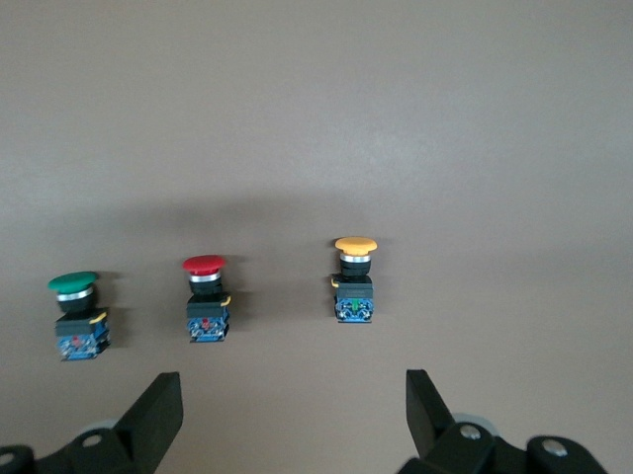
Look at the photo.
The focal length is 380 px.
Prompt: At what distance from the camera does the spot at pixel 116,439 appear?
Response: 10.4 cm.

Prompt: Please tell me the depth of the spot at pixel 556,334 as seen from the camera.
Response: 40.4 cm.

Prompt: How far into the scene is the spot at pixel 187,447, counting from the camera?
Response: 40.6 cm.

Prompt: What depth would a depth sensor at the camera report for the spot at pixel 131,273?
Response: 37.7 cm.

